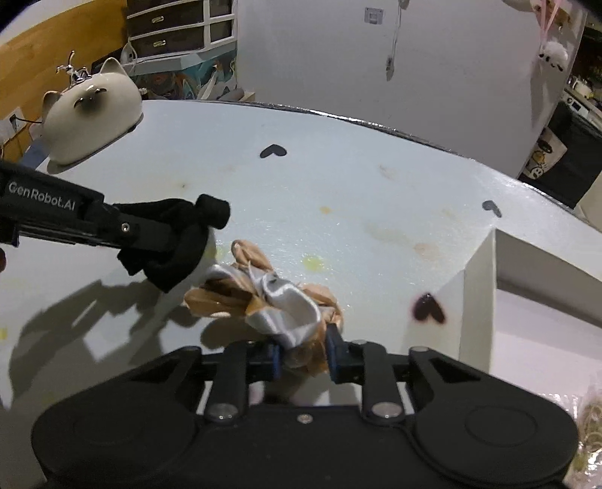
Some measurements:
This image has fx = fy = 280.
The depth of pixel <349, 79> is 0.815 m.
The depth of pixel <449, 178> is 0.296 m.
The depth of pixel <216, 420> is 0.051 m.
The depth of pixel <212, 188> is 0.261 m.
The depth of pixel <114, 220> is 0.112 m.
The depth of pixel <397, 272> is 0.216 m.
